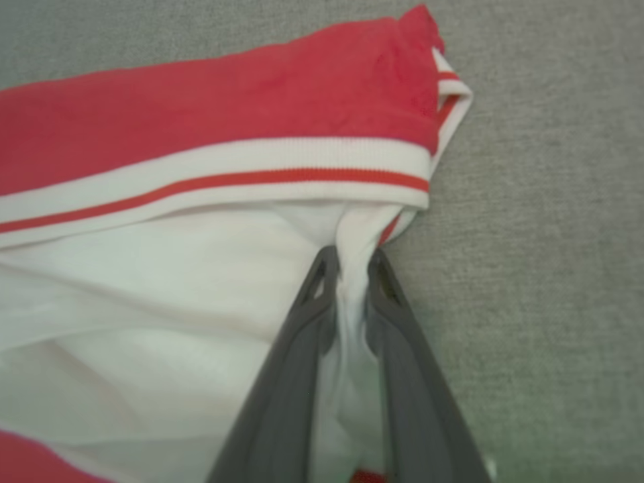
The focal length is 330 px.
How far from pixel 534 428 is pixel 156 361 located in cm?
10.5

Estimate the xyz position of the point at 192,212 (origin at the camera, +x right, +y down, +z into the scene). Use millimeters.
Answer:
(-40, -9, 107)

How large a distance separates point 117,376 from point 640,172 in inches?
6.50

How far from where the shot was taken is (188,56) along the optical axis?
13.2 centimetres

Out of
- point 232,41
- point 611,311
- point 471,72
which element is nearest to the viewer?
point 611,311

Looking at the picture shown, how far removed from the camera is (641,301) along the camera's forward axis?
0.251 feet

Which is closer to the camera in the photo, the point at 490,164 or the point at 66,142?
the point at 490,164

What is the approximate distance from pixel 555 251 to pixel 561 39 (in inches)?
2.87

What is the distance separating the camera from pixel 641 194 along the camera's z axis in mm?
82

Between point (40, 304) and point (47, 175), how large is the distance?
0.044 m

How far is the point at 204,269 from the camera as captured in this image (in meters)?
0.103

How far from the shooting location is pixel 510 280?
0.085m

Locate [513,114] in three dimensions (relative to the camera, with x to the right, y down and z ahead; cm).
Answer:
(5.9, -4.0, 9.6)

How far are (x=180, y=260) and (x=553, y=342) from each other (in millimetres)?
109

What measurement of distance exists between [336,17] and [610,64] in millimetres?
95

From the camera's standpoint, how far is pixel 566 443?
0.075 metres

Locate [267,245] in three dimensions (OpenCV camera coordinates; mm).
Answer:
(-16, 1, 100)

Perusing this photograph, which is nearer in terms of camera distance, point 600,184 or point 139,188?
point 600,184

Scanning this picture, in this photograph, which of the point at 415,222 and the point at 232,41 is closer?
the point at 415,222

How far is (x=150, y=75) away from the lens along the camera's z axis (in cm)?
12.3

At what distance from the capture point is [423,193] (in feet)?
0.290

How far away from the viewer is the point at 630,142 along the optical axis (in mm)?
86

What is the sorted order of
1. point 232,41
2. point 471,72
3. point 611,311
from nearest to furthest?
point 611,311, point 471,72, point 232,41
